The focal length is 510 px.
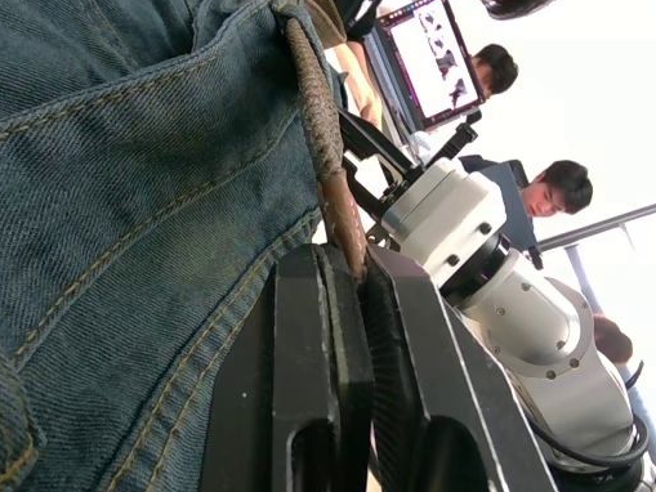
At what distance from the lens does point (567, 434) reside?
0.297m

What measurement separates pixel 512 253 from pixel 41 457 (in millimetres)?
239

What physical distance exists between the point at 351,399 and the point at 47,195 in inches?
2.99

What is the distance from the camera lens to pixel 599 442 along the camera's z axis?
0.299 meters

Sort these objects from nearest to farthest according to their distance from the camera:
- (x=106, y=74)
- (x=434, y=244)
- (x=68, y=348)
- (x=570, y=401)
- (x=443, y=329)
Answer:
1. (x=443, y=329)
2. (x=68, y=348)
3. (x=106, y=74)
4. (x=434, y=244)
5. (x=570, y=401)

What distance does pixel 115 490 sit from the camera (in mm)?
97

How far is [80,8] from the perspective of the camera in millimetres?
143

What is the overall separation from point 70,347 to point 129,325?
0.016 metres

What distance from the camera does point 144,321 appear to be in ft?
0.380

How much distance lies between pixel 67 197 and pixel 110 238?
0.042 ft

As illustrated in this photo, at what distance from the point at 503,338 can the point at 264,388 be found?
0.242 m

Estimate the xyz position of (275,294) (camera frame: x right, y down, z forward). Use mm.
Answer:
(-8, 7, 72)

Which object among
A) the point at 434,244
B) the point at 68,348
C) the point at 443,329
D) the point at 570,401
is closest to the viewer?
the point at 443,329

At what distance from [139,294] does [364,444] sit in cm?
7.2

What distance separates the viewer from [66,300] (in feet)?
0.325

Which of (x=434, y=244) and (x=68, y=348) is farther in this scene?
(x=434, y=244)

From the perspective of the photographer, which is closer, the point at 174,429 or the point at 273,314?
the point at 273,314

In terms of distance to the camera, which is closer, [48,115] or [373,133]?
[48,115]

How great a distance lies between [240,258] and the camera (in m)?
0.150

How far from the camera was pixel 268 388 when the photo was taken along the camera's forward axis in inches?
2.43

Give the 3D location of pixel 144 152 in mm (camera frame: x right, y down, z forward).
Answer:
(-45, -23, 123)

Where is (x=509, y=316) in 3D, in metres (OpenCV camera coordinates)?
(0.096, 0.037, 0.271)

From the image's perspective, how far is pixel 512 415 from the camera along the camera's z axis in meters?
0.061
